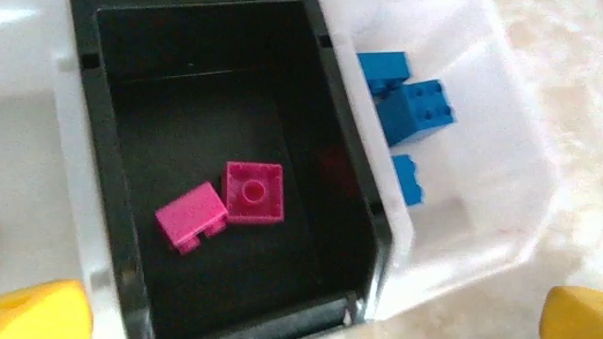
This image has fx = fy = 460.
In this photo, which edge of the blue lego at <415, 108> faces toward the pink lego at <251, 185>: right or left? Format: JSON
Answer: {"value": "left"}
From the wrist camera's view, on which side of the gripper, left or right, could another object sit while sharing the blue lego at <415, 108>'s side? Format: JSON
Answer: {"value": "right"}
